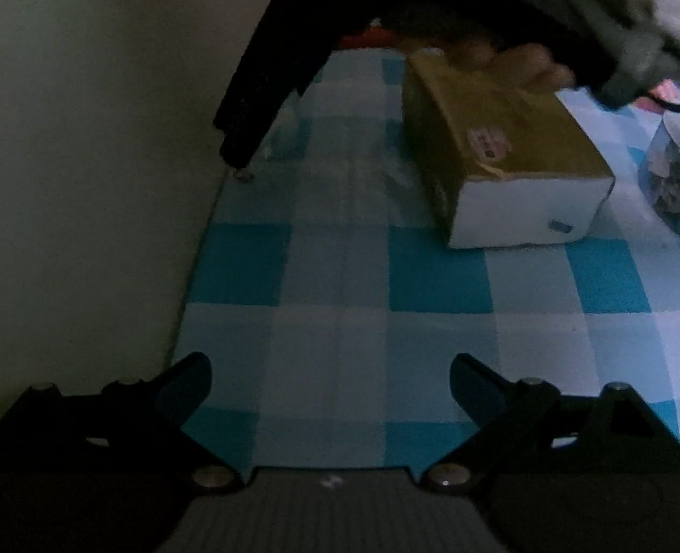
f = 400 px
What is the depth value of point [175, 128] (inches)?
7.1 in
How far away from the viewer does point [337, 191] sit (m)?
0.245 m
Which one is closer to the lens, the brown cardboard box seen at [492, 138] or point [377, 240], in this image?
the brown cardboard box seen at [492, 138]
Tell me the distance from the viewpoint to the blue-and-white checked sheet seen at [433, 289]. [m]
0.203 m
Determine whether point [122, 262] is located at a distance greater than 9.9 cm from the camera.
yes
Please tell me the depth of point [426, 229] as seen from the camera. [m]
0.226 m
